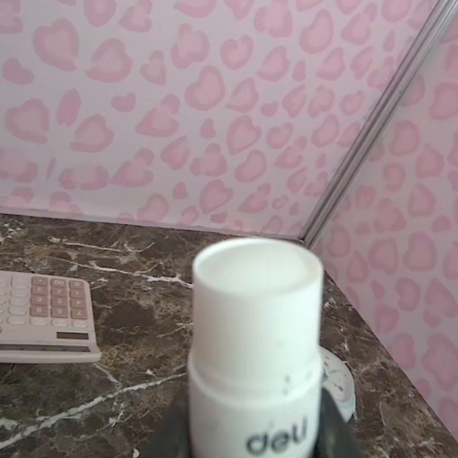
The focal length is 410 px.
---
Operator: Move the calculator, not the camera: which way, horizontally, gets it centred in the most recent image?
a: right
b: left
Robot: a
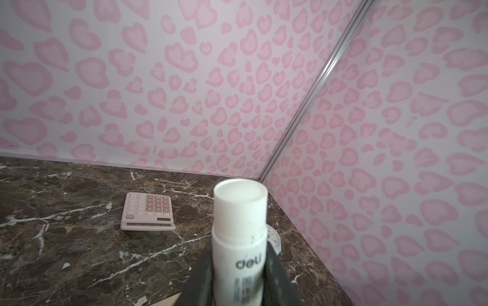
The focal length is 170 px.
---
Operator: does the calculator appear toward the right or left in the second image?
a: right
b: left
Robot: b
